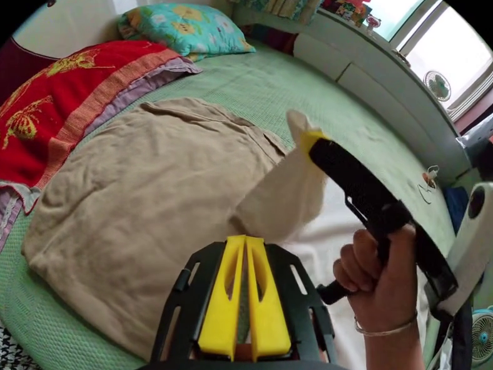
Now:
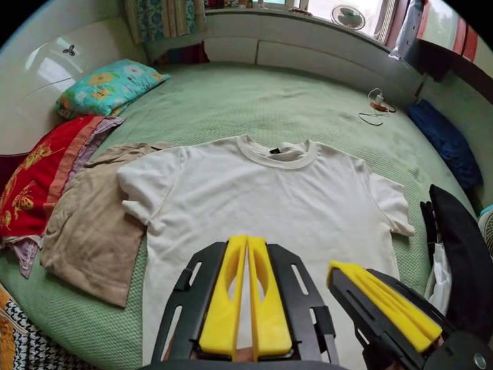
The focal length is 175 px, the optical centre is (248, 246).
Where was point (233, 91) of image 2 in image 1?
[327, 105]
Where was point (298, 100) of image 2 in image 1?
[379, 148]
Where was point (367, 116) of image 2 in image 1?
[423, 190]
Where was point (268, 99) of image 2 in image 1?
[359, 135]
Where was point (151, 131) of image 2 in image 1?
[242, 105]
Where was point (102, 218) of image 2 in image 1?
[174, 223]
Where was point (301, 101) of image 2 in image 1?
[381, 150]
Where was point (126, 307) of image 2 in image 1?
out of view
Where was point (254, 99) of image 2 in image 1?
[349, 129]
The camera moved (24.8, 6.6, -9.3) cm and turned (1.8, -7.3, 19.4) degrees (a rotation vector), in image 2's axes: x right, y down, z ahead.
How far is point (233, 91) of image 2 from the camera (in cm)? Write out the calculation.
Match in image 1: (327, 105)
Lens distortion: too large to triangulate
Depth ~ 60.9 cm
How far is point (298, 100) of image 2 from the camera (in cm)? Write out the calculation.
Match in image 1: (379, 148)
Lens distortion: too large to triangulate
Depth ~ 61.9 cm
